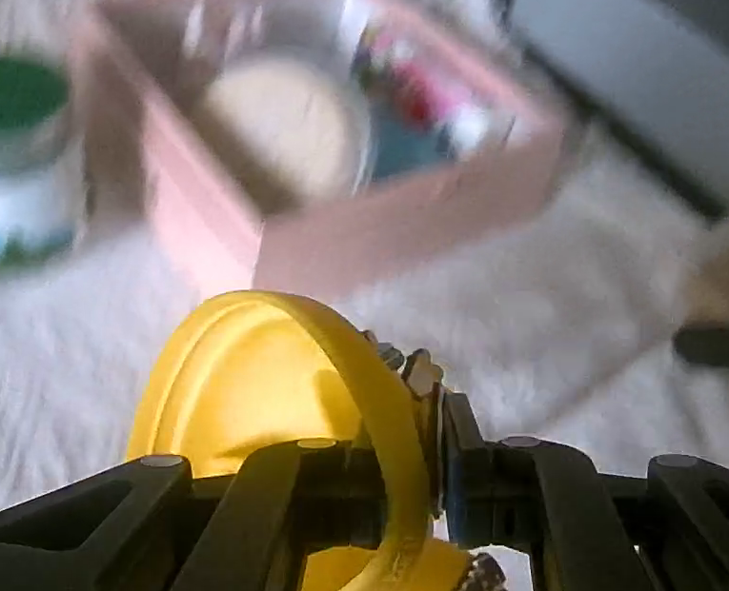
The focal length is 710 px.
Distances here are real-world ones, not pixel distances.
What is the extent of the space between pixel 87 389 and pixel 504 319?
0.200 m

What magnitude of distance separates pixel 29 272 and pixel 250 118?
0.123 metres

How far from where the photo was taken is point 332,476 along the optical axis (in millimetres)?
105

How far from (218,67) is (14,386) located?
20.5 centimetres

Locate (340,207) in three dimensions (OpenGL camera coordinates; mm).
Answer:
(-9, 34, -278)

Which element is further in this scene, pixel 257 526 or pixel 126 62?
pixel 126 62

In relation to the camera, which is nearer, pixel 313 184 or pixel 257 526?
pixel 257 526

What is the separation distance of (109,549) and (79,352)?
0.229 metres

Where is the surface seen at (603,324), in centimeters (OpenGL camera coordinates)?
(12.6, -1.6, -36.5)

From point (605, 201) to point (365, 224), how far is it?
0.192 metres

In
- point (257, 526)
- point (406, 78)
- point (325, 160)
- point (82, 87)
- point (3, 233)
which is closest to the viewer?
point (257, 526)

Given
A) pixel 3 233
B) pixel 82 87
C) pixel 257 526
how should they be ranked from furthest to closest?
pixel 82 87 → pixel 3 233 → pixel 257 526

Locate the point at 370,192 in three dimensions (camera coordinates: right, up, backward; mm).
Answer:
(2, 41, -285)

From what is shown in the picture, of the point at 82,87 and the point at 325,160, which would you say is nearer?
the point at 325,160

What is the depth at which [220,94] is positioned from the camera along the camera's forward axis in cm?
31.7

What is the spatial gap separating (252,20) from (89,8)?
98mm

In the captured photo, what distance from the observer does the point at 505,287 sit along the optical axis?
36.6cm

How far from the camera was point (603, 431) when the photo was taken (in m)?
0.315

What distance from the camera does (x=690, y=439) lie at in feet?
1.058

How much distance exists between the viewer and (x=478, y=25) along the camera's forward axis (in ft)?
1.613

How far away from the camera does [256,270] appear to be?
26.9 cm

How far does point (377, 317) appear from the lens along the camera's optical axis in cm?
33.4

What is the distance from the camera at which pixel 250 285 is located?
10.79 inches
